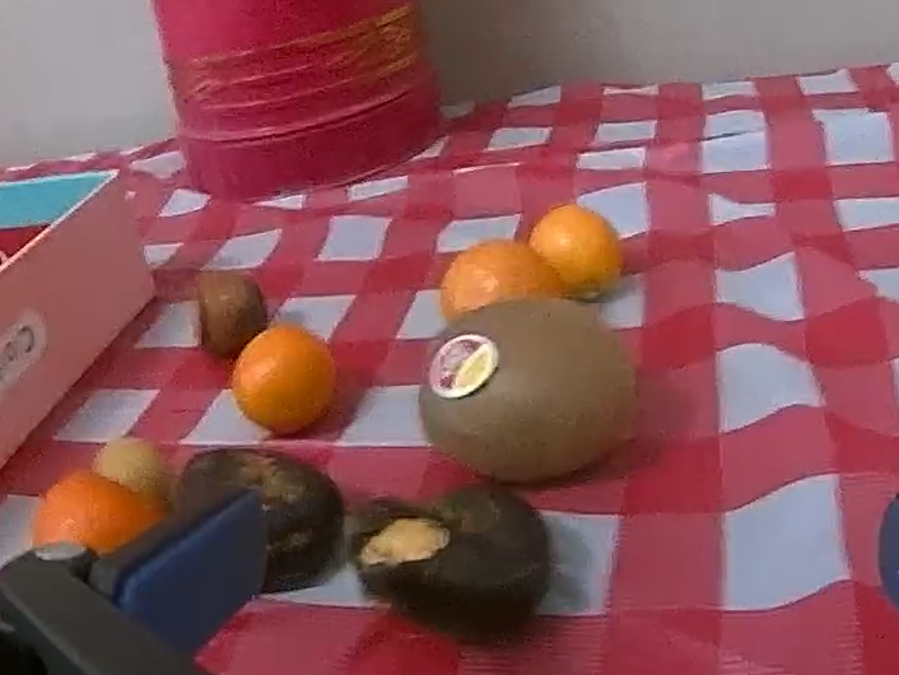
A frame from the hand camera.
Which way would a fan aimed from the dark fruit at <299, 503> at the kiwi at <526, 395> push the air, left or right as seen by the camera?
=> right
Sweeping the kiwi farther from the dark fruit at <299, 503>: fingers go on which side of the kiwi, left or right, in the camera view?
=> left
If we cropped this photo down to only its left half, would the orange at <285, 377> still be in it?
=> yes
